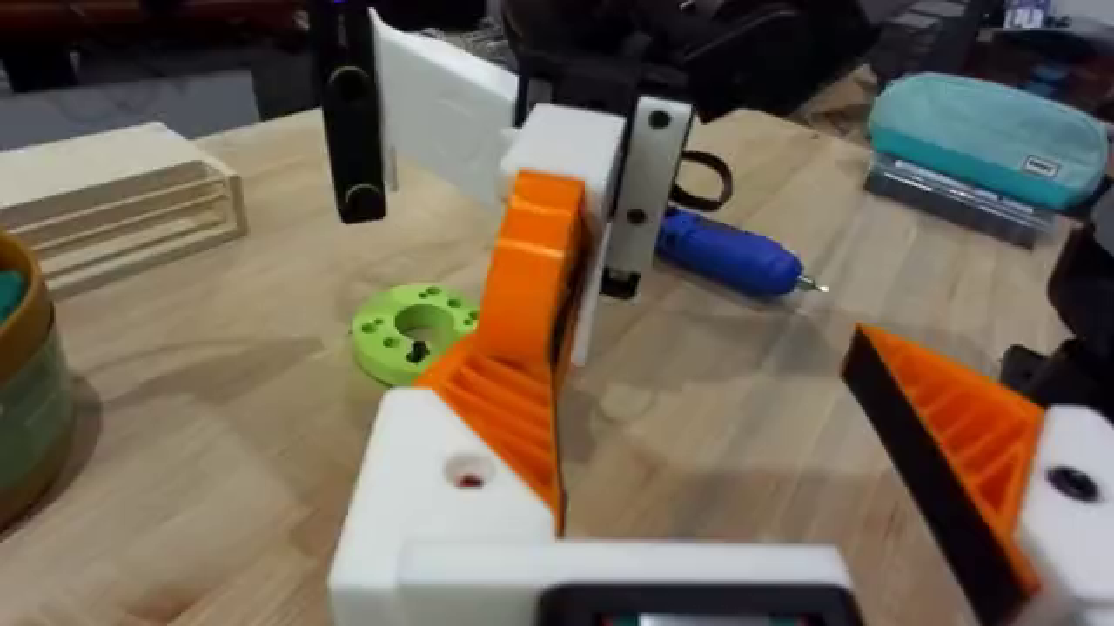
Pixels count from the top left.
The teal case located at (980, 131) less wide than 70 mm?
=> No.
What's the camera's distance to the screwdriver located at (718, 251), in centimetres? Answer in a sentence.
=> Along the camera's viewing axis, the screwdriver located at (718, 251) is 51.6 cm out.
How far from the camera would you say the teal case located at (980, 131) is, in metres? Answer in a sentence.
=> The range from the camera to the teal case located at (980, 131) is 0.718 m.
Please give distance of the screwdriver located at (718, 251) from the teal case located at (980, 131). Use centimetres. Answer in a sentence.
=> A string stretched from the screwdriver located at (718, 251) to the teal case located at (980, 131) would measure 43.5 cm.
